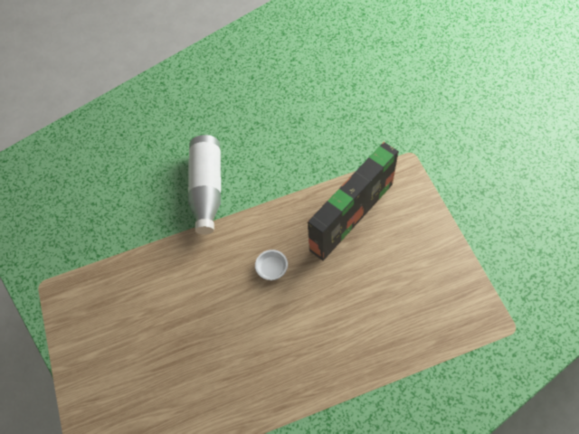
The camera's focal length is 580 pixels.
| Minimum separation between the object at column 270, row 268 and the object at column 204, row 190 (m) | 0.086 |
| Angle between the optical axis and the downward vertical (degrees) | 28 |
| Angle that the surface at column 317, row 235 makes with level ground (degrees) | 89 |
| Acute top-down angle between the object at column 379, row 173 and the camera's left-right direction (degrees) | 49 |
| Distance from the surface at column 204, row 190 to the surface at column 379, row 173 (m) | 0.285 |
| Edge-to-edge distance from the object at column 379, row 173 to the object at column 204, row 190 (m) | 0.157 |
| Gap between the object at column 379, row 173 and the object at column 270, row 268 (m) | 0.041 |
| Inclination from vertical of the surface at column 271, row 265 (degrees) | 90 |
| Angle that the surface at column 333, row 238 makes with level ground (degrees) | 90 |
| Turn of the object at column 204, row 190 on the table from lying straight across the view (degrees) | 86 |
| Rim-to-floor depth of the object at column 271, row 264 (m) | 0.010 |
